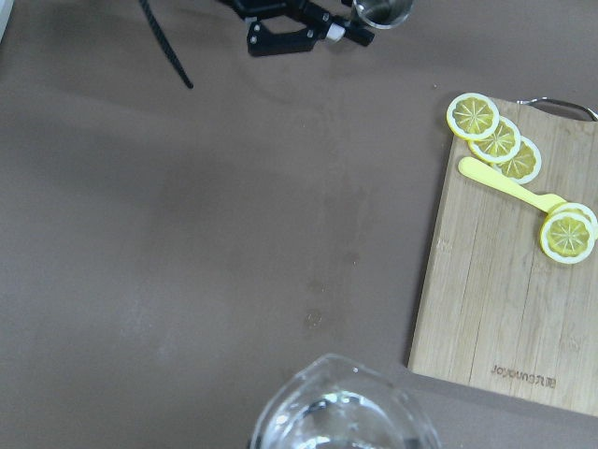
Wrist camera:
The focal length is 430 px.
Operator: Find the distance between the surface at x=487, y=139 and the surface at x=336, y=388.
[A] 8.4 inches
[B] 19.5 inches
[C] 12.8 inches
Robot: [C] 12.8 inches
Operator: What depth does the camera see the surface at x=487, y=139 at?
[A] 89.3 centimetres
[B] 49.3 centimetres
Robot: [B] 49.3 centimetres
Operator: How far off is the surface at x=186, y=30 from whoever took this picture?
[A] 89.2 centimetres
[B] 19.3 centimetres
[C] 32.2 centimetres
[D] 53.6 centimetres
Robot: [D] 53.6 centimetres
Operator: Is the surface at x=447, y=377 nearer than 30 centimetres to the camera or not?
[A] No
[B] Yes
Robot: [A] No
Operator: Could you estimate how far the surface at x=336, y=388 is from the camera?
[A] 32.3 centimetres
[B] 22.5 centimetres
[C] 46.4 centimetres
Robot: [C] 46.4 centimetres
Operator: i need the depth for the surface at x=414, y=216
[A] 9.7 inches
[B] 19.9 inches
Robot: [B] 19.9 inches
